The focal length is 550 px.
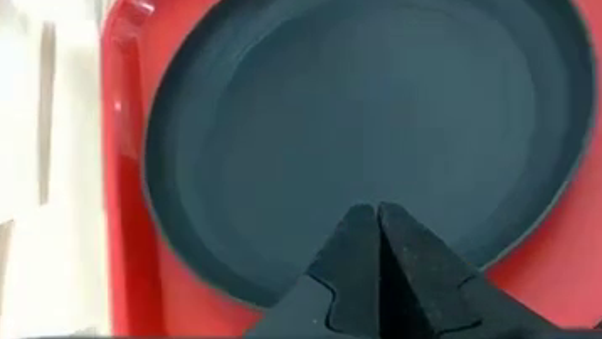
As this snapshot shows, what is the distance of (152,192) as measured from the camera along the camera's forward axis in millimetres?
310

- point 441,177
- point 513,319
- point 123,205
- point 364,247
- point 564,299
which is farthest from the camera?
point 123,205

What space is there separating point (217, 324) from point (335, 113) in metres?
0.14

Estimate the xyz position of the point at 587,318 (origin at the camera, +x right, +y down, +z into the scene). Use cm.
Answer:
(12.3, 6.3, 23.1)

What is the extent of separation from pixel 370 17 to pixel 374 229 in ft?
0.92

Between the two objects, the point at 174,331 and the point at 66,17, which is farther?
the point at 66,17

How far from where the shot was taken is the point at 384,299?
86mm

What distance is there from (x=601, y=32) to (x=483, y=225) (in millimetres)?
131

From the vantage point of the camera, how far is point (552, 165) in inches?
10.14

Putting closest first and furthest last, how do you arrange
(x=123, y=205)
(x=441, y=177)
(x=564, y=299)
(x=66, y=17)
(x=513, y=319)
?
(x=513, y=319) < (x=564, y=299) < (x=441, y=177) < (x=123, y=205) < (x=66, y=17)

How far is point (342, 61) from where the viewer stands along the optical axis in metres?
0.34

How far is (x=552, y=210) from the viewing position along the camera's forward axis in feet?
0.77

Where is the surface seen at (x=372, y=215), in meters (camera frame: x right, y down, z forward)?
(0.013, 0.008, 0.099)

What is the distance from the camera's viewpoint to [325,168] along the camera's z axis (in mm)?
310

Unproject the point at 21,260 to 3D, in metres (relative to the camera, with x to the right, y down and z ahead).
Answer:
(-0.184, 0.060, 0.365)

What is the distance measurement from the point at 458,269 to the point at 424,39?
0.27 metres

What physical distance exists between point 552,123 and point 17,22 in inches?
18.70

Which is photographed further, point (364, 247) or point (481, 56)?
point (481, 56)

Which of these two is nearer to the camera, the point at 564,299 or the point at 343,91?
the point at 564,299

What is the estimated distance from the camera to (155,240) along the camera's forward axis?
1.084ft

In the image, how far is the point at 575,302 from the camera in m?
0.23

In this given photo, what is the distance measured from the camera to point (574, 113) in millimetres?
257

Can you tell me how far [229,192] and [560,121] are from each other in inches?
7.29
